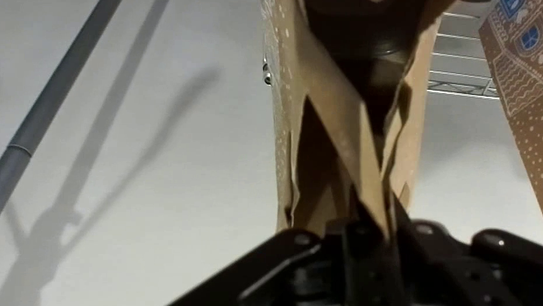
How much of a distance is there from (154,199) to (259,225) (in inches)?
6.65

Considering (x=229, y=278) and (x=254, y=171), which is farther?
(x=254, y=171)

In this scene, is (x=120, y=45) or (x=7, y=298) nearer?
(x=7, y=298)

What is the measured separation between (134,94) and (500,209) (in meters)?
0.662

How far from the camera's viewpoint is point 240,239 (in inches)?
24.32

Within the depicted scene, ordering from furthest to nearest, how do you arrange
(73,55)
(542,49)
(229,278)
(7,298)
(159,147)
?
(159,147) > (73,55) > (7,298) > (542,49) > (229,278)

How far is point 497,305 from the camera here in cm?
8.4

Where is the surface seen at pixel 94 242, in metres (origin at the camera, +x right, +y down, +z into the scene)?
(-0.250, 0.127, 0.616)

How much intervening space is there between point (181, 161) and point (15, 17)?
1.862 feet

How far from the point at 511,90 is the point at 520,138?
0.062 meters

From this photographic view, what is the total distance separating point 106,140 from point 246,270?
27.26 inches

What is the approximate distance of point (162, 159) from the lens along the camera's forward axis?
71.6cm

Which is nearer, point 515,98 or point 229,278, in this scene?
point 229,278

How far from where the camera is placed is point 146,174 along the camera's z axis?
2.283 ft

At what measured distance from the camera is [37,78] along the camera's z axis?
84.3 centimetres

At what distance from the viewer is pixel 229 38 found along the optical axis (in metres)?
0.931

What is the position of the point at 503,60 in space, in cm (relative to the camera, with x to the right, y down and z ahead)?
(25.9, -10.3, 46.9)

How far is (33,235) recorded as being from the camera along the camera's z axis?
0.621 metres

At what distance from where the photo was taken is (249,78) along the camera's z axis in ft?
2.789

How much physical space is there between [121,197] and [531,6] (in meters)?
0.593

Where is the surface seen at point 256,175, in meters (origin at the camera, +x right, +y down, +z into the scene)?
(-0.024, 0.037, 0.694)

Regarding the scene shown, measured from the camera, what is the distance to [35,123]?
21.88 inches

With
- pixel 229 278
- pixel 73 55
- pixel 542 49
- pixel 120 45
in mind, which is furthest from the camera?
pixel 120 45
